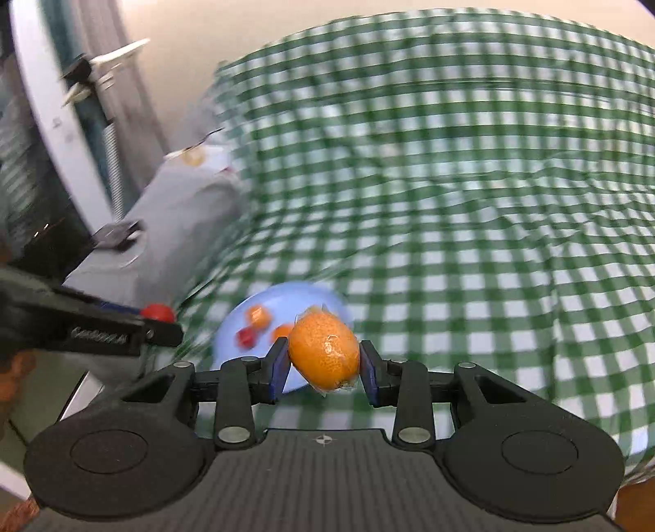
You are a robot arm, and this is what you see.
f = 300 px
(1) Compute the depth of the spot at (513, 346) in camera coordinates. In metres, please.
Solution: 0.325
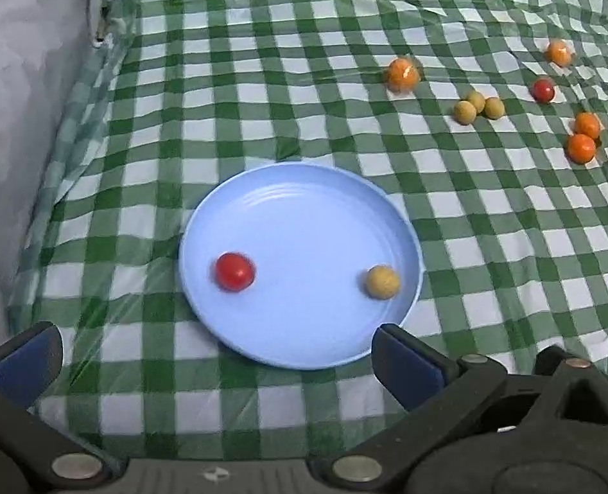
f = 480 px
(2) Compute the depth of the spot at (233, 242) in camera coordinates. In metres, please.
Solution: 0.396
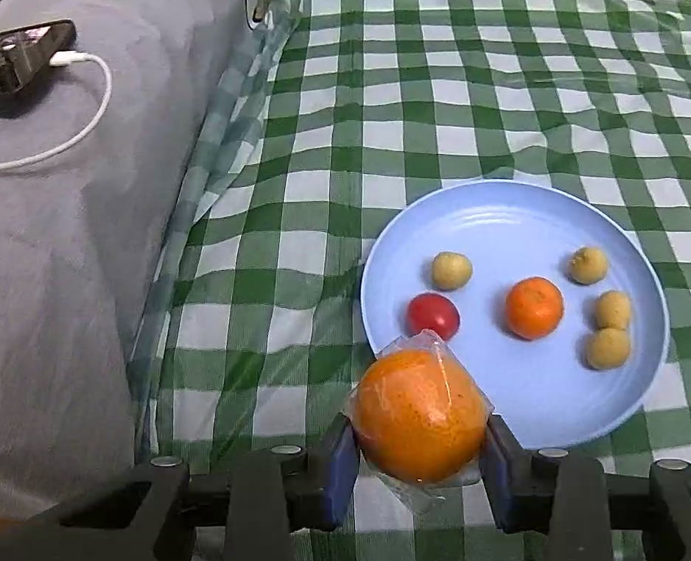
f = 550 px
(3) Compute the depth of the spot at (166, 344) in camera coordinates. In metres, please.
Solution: 0.325
